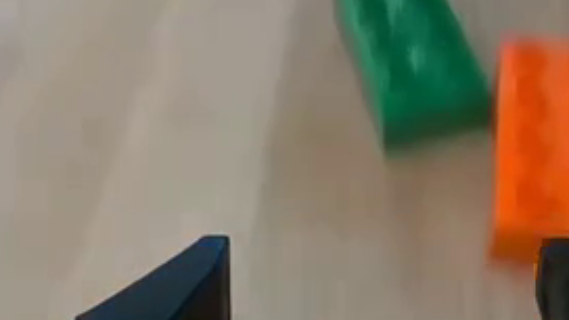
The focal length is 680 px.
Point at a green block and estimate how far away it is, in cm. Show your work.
Position in the image: (411, 42)
Edges: (359, 68), (462, 29)
Apparent size = √((462 − 359)² + (68 − 29)²) = 110 px
Real size ≈ 3.3 cm
Distance = focal length × real size ÷ apparent size = 680 × 3.3 ÷ 110 = 20.4 cm
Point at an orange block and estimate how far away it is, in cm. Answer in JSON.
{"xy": [563, 139], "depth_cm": 17.6}
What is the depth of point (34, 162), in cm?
20.9
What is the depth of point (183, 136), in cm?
21.1
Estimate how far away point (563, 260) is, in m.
0.096
